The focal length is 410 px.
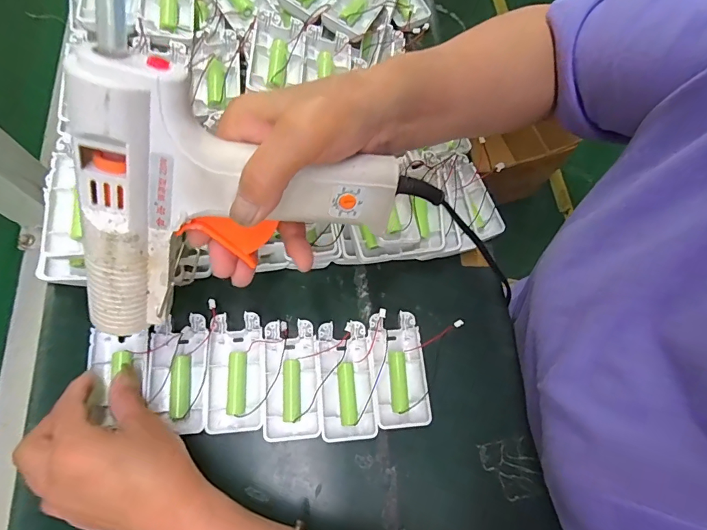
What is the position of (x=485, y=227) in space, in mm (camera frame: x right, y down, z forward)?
(129, -37, 406)

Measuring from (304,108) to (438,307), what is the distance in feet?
0.80

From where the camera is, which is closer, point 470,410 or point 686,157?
point 686,157

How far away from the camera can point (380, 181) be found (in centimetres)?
22.0

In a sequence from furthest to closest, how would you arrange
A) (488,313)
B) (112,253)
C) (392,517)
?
(488,313) > (392,517) > (112,253)

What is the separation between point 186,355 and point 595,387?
296mm

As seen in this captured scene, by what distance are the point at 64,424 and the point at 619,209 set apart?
36.9 cm

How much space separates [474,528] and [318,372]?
17.1 cm

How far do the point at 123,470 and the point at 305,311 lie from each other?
178mm

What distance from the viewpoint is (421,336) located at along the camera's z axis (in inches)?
14.49

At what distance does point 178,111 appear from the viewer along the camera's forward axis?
18.7 centimetres

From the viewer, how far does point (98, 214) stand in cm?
21.1

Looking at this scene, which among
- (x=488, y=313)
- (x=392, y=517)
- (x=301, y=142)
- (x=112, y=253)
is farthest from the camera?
(x=488, y=313)

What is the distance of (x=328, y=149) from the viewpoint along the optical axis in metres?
0.20

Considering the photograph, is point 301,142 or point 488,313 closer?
point 301,142

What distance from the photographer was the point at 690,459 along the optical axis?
186mm

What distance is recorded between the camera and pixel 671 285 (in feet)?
0.67

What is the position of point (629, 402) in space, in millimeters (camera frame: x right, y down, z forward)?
(146, 72, 219)

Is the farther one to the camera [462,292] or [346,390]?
[462,292]

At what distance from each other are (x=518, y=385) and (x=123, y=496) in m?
0.30

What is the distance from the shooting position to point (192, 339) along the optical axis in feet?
1.16

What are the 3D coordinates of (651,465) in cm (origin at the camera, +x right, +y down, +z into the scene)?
(14.4, 9.7, 20.0)

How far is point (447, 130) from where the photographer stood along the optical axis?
0.28 m
